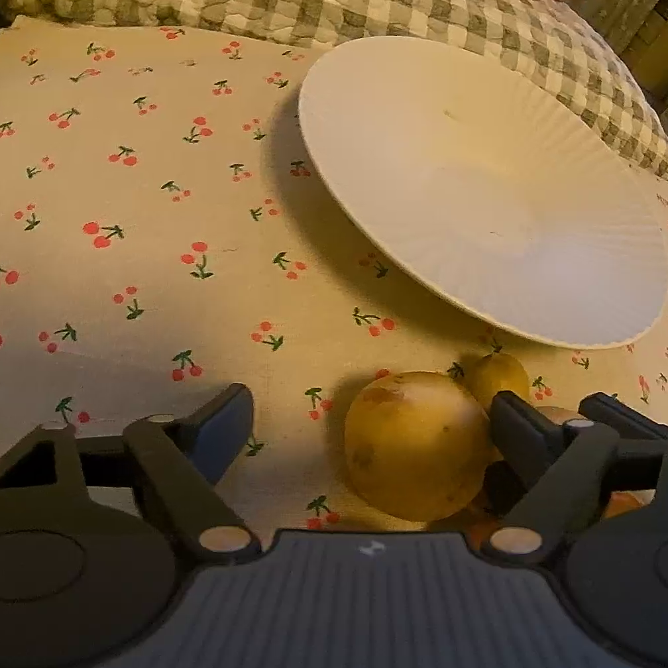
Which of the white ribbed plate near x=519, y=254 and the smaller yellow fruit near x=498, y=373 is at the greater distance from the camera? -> white ribbed plate
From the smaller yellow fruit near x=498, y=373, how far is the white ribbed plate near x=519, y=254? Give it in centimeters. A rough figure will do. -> 9
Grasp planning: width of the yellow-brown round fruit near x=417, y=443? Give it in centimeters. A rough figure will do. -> 5
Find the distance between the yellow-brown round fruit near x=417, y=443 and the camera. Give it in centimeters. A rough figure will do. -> 14
